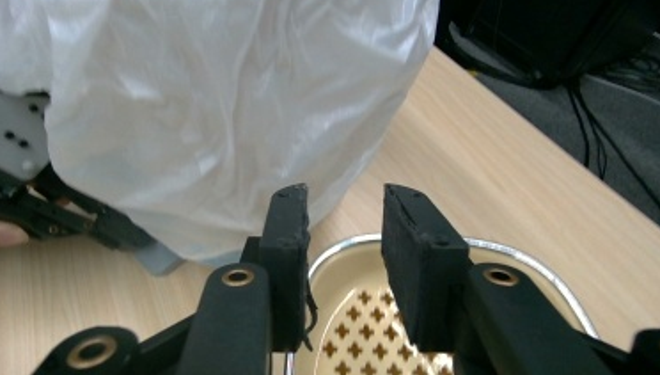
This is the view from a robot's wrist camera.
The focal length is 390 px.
I'm wondering how far the surface at column 547, row 41 is from the surface at column 451, row 87.
about 131.4 cm
Locate the bag and estimate the distance from the camera (cm). Answer "absent" if you can't see it.
column 203, row 91, 15.9 cm
Locate a perforated insert and estimate the distance from the camera (cm). Answer "absent" if you can't see it.
column 362, row 338, 19.5 cm
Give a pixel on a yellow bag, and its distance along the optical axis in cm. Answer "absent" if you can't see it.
absent
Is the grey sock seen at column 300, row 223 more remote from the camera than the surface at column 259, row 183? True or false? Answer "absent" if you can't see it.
absent
